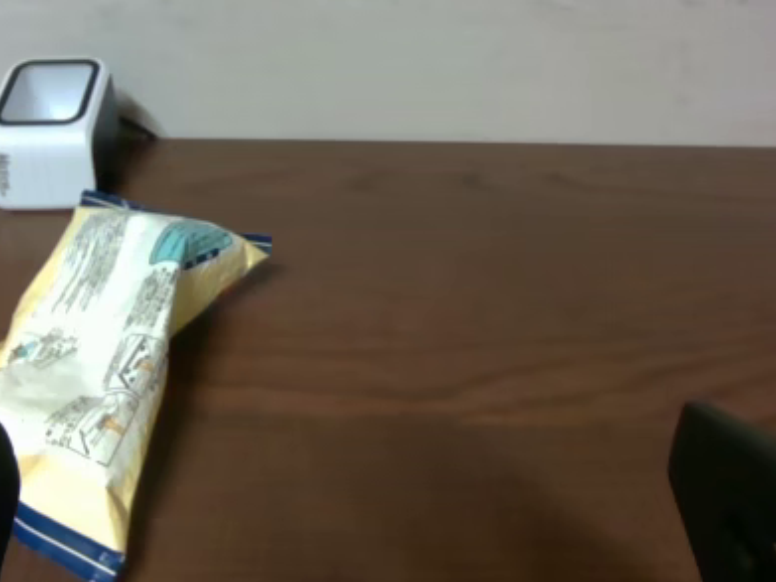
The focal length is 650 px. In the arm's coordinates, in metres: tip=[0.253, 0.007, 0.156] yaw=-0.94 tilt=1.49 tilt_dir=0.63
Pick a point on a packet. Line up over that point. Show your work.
Packet: pixel (64, 382)
Where the gripper would land: below the image
Gap right in the image ≈ -0.119 m
Gap up in the image ≈ 0.150 m
Image right, in the arm's axes = (cos(yaw), sin(yaw)) = (cos(-0.94), sin(-0.94)) = (0.590, -0.808)
Image up, in the arm's axes = (-sin(yaw), cos(yaw)) = (0.808, 0.590)
Move = gap right × image right + gap up × image up = -0.119 × (0.590, -0.808) + 0.150 × (0.808, 0.590) = (0.051, 0.185) m
Goal = tip + move = (0.253, 0.007) + (0.051, 0.185) = (0.304, 0.192) m
Distance to move = √(0.051² + 0.185²) = 0.192 m
Lined up before the move (within 0.02 m)? 0.192 ≥ 0.02, so no
